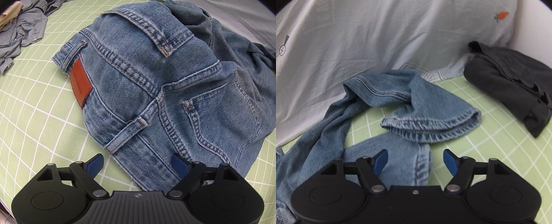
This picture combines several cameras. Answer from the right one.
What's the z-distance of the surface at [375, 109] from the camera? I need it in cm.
29.2 cm.
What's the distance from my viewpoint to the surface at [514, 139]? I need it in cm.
18.6 cm.
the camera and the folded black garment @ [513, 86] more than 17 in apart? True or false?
False.
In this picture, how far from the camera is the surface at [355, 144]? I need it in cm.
22.1 cm.
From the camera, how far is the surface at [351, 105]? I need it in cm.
26.9 cm.
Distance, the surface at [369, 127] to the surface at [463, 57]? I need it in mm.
322 mm.
